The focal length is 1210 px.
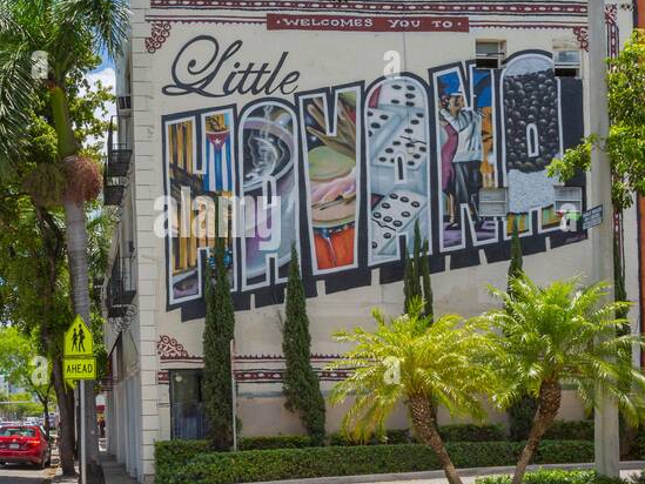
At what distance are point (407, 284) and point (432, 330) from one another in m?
12.7

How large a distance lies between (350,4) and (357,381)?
1561cm

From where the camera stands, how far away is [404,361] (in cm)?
1417

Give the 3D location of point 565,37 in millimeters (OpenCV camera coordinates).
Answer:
(5654, -4791, 29051)

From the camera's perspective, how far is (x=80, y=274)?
90.9ft

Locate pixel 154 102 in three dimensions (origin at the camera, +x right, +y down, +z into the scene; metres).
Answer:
(-3.74, -3.10, 26.79)

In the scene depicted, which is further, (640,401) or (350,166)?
(350,166)

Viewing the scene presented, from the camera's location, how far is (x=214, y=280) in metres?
26.5

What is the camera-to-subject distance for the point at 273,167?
27560 mm

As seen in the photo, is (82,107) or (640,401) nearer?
(640,401)

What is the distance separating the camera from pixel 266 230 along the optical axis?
2748 centimetres

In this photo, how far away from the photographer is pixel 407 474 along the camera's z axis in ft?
84.3

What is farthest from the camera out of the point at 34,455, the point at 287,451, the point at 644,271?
the point at 34,455

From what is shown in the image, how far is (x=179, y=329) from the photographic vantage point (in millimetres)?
26657

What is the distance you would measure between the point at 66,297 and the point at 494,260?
1350cm

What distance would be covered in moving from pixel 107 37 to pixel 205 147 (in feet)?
10.6

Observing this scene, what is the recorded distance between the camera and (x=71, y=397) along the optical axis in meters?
34.5

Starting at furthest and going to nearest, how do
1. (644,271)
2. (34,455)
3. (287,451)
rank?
(34,455) → (644,271) → (287,451)

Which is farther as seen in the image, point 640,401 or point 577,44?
point 577,44

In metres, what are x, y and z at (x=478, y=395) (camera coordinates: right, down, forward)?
(1.96, 1.94, 15.44)

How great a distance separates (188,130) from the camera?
27.0 metres

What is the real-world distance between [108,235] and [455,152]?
66.7 ft

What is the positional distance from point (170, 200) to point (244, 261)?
2160mm
